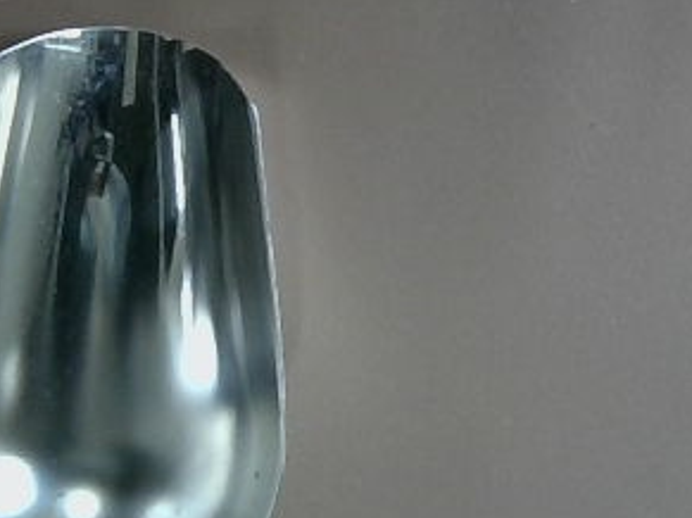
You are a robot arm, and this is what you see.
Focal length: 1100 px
The camera is separated from the surface at (674, 381) by 30.1cm.
In camera coordinates, the surface at (536, 264) has a depth of 29.3cm.
The distance from the camera to the surface at (398, 167) is 28.6cm.
